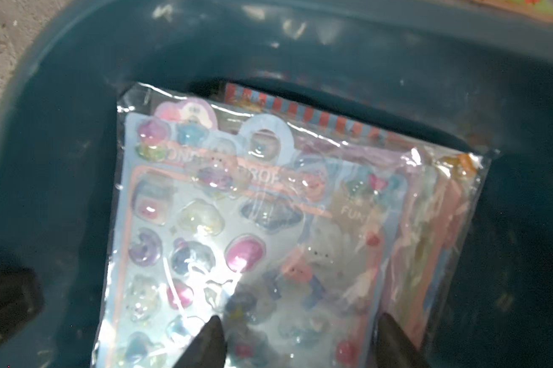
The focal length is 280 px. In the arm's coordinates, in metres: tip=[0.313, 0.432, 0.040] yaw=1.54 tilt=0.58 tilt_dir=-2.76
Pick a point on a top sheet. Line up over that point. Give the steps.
Top sheet: at (246, 237)
Going straight down, the gripper lands at: (320, 305)
Error right in the image ~ -0.017 m
Error up in the image ~ 0.030 m
Image right, in the arm's axes = (cos(yaw), sin(yaw)) = (cos(1.54), sin(1.54)) = (0.031, 1.000)
Image up, in the arm's axes = (-sin(yaw), cos(yaw)) = (-1.000, 0.031)
Move = error right * image right + error up * image up = -0.017 * (0.031, 1.000) + 0.030 * (-1.000, 0.031) = (-0.031, -0.016) m
New position = tip + move = (0.313, 0.432) + (-0.031, -0.016) = (0.282, 0.416) m
Distance to move = sqrt((-0.031)**2 + (-0.016)**2) = 0.035 m
Lined up before moving (within 0.02 m)? 0.035 >= 0.02, so no
